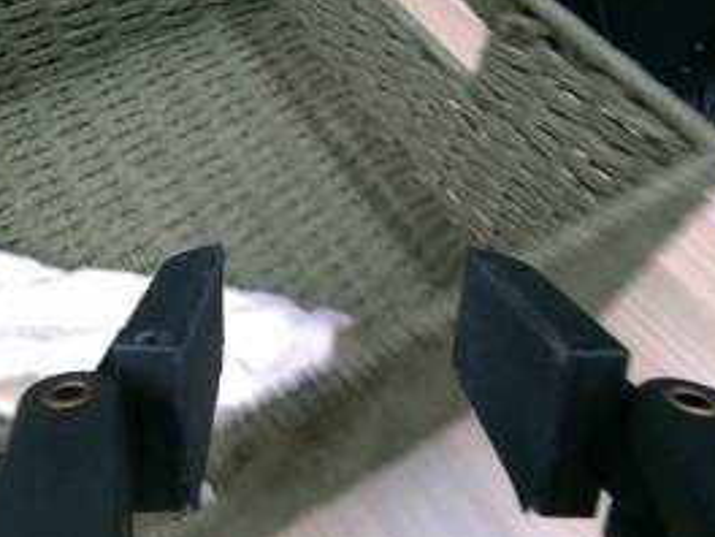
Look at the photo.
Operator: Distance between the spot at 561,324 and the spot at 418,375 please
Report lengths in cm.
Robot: I'd say 7.7 centimetres.
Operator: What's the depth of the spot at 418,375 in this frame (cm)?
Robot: Roughly 15.2 centimetres from the viewpoint.
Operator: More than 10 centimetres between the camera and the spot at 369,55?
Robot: yes
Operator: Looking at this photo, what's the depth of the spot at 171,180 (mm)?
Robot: Somewhere near 274 millimetres.
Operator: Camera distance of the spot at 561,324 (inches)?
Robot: The depth is 3.1 inches.
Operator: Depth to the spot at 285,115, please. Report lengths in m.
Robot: Approximately 0.301 metres.
